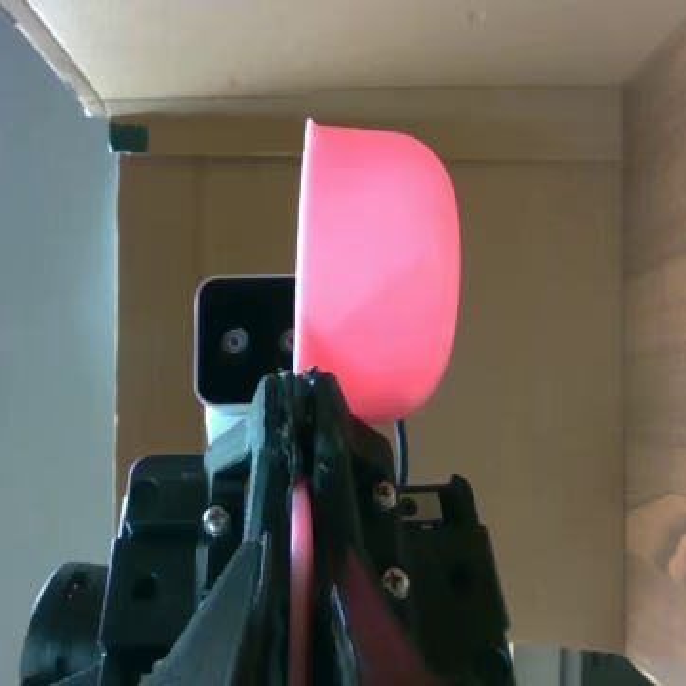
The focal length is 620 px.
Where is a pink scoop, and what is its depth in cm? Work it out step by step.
Pixel: (376, 269)
Edges: (373, 422), (382, 132)
Span in pixels = sqrt((382 - 373)^2 + (422 - 132)^2) = 290 px
Real span ≈ 6.3 cm
Distance from the camera = focal length * real span / span in pixels = 620 * 6.3 / 290 = 13.5 cm
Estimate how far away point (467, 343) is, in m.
0.868
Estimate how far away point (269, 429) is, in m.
0.096
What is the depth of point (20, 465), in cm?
215.5
